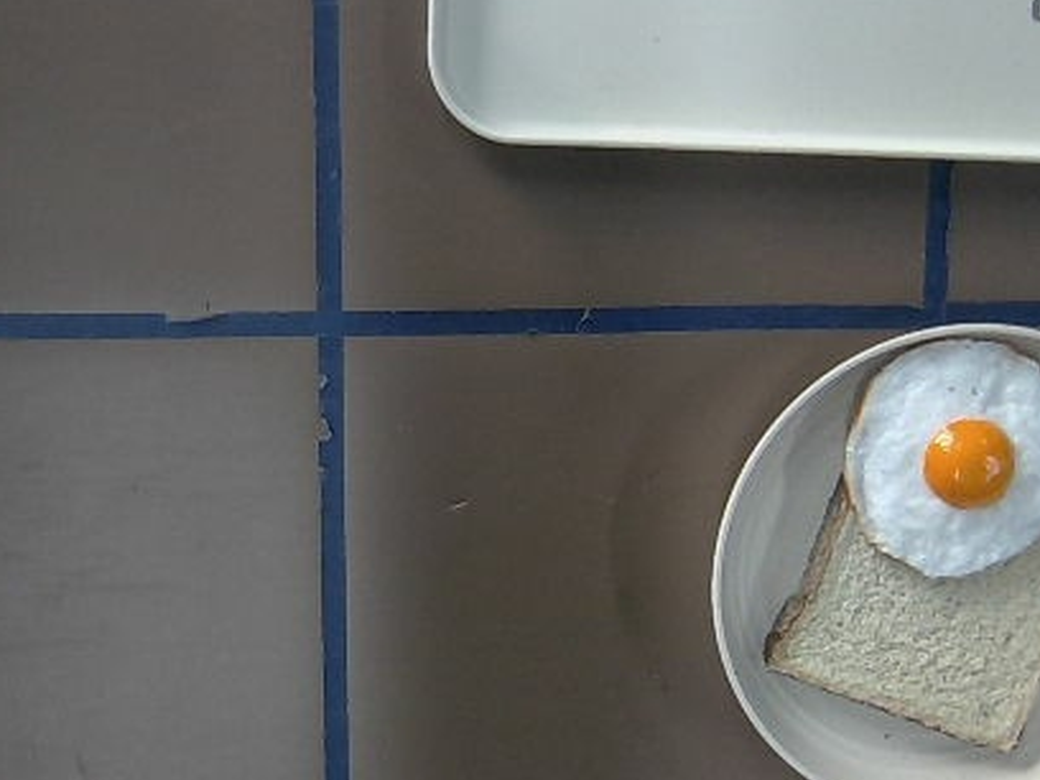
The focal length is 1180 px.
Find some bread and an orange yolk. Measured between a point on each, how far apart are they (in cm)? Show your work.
Bread: pixel (952, 656), depth ≈ 47.0 cm
Orange yolk: pixel (967, 457), depth ≈ 44.1 cm
Gap in the image plane ≈ 8.0 cm
Depth gap = 47.0 − 44.1 = 2.9 cm
Straight-line distance = √(gap in the image plane² + depth gap²) = √(8.0² + 2.9²) = 8.5 cm
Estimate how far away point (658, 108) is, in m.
0.454
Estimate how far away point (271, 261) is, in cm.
46.0
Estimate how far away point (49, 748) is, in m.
0.485
